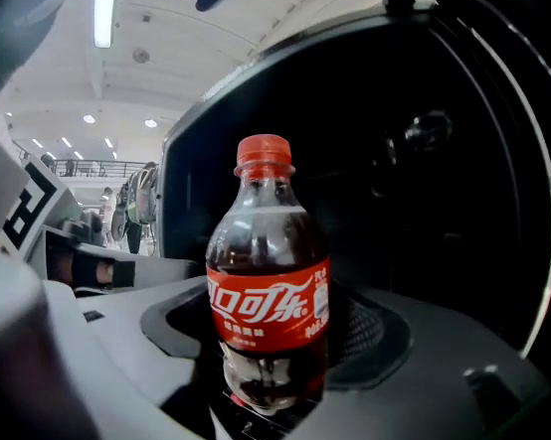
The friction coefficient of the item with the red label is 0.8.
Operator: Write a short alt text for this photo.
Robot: Red-capped drink bottle near a robot gripper
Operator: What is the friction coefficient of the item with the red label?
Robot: 0.8
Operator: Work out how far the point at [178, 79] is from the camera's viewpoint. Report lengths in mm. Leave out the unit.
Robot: 1294
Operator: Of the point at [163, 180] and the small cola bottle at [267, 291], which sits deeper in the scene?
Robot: point at [163, 180]
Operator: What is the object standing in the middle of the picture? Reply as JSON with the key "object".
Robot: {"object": "bottle"}
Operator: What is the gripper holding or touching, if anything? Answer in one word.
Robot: Bottle
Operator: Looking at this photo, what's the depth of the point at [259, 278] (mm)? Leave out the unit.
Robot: 60
